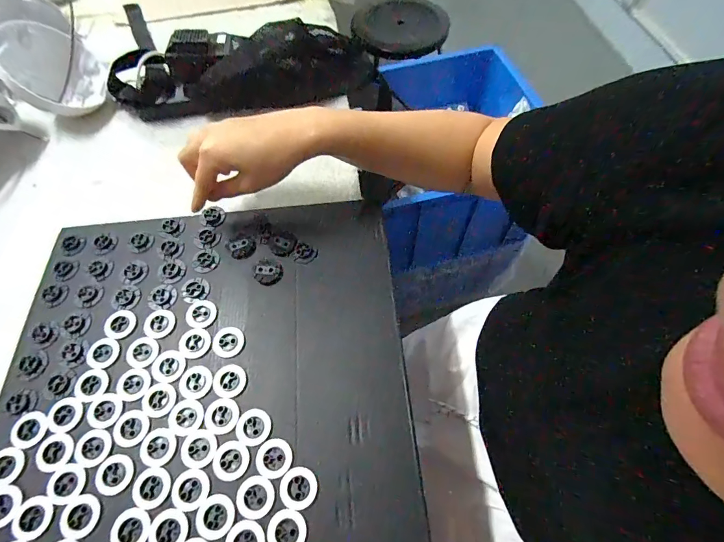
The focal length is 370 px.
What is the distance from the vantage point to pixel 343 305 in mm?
369

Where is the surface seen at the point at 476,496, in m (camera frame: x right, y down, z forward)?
(0.136, 0.268, 0.439)

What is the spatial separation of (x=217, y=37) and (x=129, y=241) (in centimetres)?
29.2

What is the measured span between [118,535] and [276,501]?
119mm

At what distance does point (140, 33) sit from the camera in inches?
22.87

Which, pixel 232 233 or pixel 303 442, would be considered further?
pixel 232 233

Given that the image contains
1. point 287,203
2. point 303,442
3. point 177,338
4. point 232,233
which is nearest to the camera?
point 303,442

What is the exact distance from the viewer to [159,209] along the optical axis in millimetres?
439

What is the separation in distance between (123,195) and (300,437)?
1.176ft

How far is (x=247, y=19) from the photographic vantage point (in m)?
0.602

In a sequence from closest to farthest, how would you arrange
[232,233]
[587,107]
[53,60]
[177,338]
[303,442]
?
[587,107] → [303,442] → [177,338] → [232,233] → [53,60]

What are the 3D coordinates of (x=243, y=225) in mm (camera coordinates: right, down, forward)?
(-129, -50, 402)

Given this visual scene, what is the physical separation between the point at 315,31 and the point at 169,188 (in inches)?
10.93

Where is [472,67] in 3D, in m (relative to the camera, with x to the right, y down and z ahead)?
(0.277, -0.514, 0.934)

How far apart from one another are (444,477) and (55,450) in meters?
0.395

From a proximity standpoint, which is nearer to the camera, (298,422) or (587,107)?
(587,107)

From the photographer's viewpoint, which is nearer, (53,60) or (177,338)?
(177,338)

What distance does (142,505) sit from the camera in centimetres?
28.7

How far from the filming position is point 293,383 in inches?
13.23

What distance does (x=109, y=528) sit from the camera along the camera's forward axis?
0.281 meters

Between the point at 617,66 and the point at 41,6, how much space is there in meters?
1.310

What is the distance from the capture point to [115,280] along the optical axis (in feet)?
1.236

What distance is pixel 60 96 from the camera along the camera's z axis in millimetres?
508
